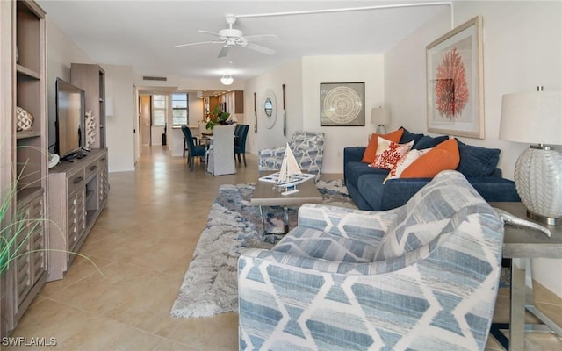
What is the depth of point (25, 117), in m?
2.266
